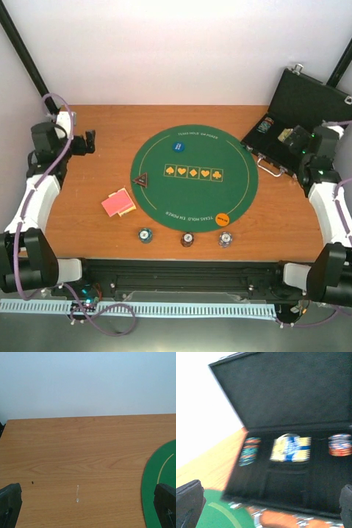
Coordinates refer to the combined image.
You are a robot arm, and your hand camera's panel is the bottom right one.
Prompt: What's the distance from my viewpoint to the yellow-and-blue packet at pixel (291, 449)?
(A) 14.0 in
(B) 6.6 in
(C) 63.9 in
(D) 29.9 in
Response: (A)

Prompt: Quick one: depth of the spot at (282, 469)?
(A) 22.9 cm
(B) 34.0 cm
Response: (B)

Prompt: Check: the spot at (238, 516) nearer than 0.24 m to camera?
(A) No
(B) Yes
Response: (A)

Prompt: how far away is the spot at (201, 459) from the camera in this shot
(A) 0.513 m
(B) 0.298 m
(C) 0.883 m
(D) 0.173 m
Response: (A)

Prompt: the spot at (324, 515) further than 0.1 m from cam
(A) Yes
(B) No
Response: (A)

